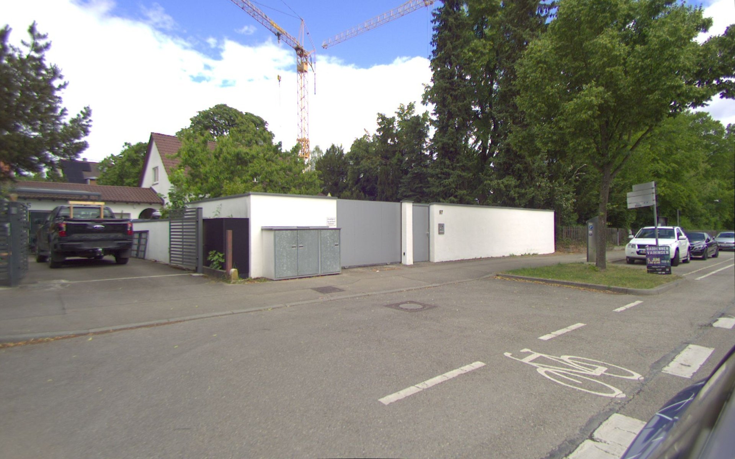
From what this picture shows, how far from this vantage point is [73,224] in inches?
403

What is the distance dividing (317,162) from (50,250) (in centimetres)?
2741

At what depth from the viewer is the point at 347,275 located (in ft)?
34.1

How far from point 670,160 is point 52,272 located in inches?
1518

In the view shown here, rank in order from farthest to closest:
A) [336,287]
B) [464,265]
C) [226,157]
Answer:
1. [226,157]
2. [464,265]
3. [336,287]

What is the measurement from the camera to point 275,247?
952 centimetres

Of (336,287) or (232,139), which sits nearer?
(336,287)

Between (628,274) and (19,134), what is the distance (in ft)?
51.3

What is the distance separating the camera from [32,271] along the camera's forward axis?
9.88 m

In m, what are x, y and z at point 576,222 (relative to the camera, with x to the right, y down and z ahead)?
(12.19, -0.12, 21.64)

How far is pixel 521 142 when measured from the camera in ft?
42.4

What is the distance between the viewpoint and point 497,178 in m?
19.6

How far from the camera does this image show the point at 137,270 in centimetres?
1022

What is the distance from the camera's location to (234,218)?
31.5ft

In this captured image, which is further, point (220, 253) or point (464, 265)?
point (464, 265)

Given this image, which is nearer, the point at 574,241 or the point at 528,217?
the point at 528,217

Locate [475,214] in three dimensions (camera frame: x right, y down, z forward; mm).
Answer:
(4817, -460, 16238)

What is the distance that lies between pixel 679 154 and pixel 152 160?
40380 millimetres

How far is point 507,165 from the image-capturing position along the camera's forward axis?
20168mm

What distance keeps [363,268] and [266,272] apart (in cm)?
338

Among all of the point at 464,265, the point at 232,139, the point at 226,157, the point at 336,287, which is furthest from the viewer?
the point at 232,139

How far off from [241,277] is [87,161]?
62.5 metres

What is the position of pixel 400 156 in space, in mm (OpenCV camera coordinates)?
(2995, -5259, 30333)
